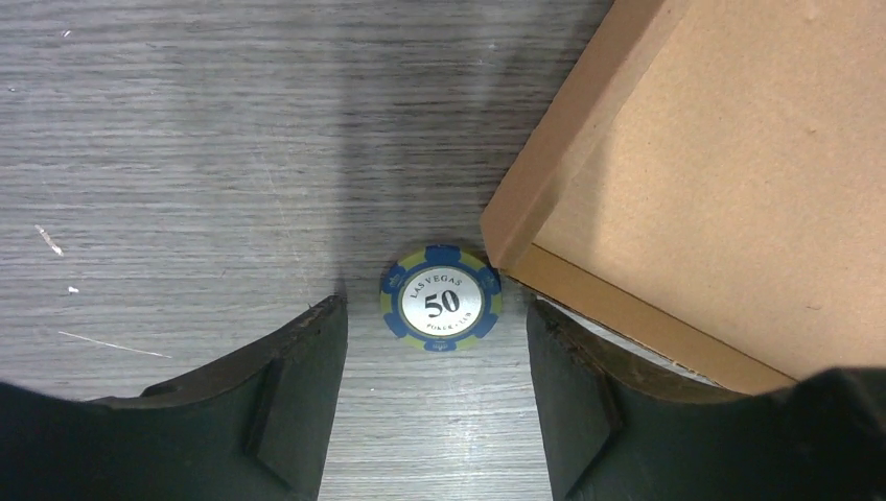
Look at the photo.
Q1. What left-right shift would put the TCP in line with the poker chip near (441, 286)? Tell me briefly.
A1. It comes to 0.002m right.

Q2. I want to know the distance between the gripper fingertips and the small white scratch near (63, 333). Tell me briefly.
A2. That's about 0.128m.

